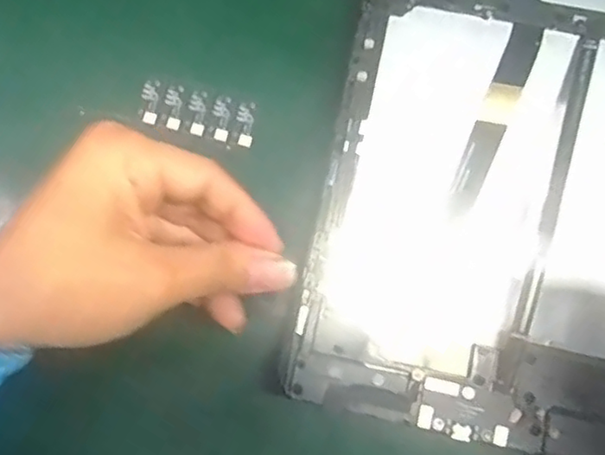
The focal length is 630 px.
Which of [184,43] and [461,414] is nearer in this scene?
[461,414]

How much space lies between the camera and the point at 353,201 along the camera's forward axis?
0.906 ft

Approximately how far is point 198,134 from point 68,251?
11.7 cm

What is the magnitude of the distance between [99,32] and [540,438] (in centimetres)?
28.0

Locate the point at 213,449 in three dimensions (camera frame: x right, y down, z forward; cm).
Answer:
(-4.2, 10.3, 28.7)

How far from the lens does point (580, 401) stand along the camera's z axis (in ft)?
0.872

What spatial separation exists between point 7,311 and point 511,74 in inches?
9.01

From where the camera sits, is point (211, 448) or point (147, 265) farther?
point (211, 448)

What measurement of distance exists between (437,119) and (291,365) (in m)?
0.125

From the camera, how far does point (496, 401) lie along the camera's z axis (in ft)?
0.870

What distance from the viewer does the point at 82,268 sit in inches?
8.03

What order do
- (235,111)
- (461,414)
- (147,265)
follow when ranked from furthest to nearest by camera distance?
1. (235,111)
2. (461,414)
3. (147,265)

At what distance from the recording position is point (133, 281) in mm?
210

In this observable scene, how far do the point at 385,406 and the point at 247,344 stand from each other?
0.229 feet

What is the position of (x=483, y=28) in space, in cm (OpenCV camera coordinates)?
(8.0, -8.9, 29.1)

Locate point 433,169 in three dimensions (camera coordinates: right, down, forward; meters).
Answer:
(0.056, -0.025, 0.280)

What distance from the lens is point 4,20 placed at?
313 millimetres

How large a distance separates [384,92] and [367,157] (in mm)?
30

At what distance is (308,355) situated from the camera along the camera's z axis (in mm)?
264

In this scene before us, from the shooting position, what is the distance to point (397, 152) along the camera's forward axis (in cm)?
28.2

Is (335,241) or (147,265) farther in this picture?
(335,241)

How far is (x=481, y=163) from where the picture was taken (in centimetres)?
28.2

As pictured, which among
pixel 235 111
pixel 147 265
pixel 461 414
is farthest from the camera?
pixel 235 111
